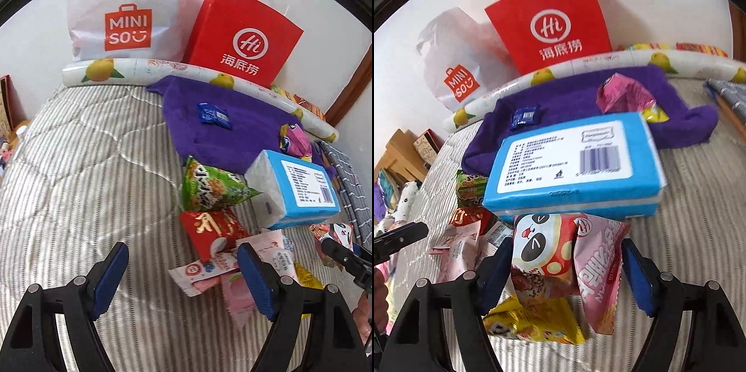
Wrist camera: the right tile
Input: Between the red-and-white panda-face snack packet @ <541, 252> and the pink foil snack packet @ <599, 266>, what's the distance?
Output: About 1.2 inches, straight-line.
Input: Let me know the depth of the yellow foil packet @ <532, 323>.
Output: Looks like 3.7 inches.
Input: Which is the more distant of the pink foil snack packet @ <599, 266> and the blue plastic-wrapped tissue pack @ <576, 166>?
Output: The more distant is the blue plastic-wrapped tissue pack.
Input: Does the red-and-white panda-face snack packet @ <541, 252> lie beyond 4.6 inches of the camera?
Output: Nope
